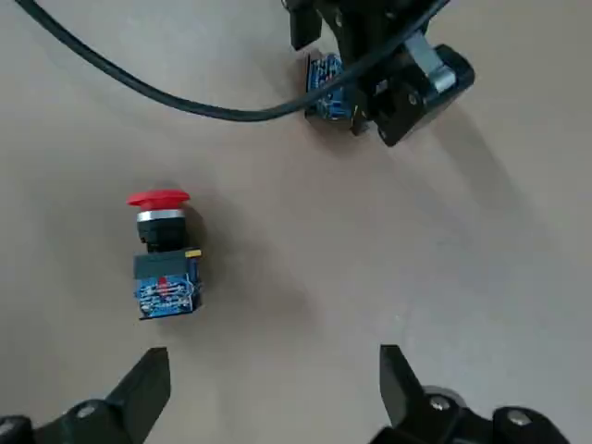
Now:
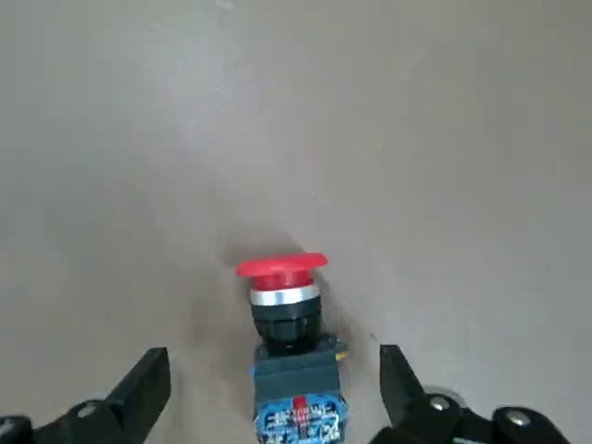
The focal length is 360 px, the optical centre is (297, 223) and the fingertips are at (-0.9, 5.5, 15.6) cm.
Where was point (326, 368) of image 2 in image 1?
[180, 260]
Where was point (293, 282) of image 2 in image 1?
[161, 207]
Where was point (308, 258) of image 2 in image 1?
[174, 193]
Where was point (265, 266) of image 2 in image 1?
[143, 197]
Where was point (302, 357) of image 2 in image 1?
[165, 253]
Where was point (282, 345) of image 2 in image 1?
[151, 245]
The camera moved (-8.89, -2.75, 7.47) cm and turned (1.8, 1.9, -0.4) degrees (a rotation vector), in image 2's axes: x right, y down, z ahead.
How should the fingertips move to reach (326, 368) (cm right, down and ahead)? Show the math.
Match in image 1: (180, 260)
Lens distortion: small
With the camera's turn undone = (180, 260) rotated by (-1.8, -1.9, 0.4) degrees = (166, 271)
Disparity in x = 166 - 326 = -160 px
Pixels from centre = 166 - 297 = -131 px
Depth = (focal length * move right - pixels from centre * move ahead) / disparity = (360 * (-8.89) - (-131) * 7.47) / (-160) = (-3200.4 - (-978.57)) / (-160) = -2221.83 / (-160) = 13.9 cm
Right of the camera = (x - centre x) * depth / focal length = (326 - 297) * 13.9 / 360 = 1.1 cm
Down from the camera = (y - centre y) * depth / focal length = (368 - 223) * 13.9 / 360 = 5.6 cm
From the fingertips = (right, down, depth) - fingertips = (1.1, 5.6, 13.9) - (-0.9, 5.5, 15.6) = (2.0, 0.1, -1.7) cm
Would the fingertips close on that exact spot? yes
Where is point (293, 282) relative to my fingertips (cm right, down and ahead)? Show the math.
Match in image 1: (161, 207)
Lens distortion: small
With the camera's turn undone = (161, 207) rotated by (-1.8, -1.9, 0.4) degrees = (147, 217)
Disparity in x = 147 - 293 = -146 px
Pixels from centre = 147 - 297 = -150 px
Depth = (focal length * move right - pixels from centre * move ahead) / disparity = (360 * (-8.89) - (-150) * 7.47) / (-146) = (-3200.4 - (-1120.5)) / (-146) = -2079.9 / (-146) = 14.2 cm
Right of the camera = (x - centre x) * depth / focal length = (293 - 297) * 14.2 / 360 = -0.2 cm
Down from the camera = (y - centre y) * depth / focal length = (282 - 223) * 14.2 / 360 = 2.3 cm
From the fingertips = (right, down, depth) - fingertips = (-0.2, 2.3, 14.2) - (-0.9, 5.5, 15.6) = (0.7, -3.2, -1.4) cm
Would the fingertips close on that exact spot? no
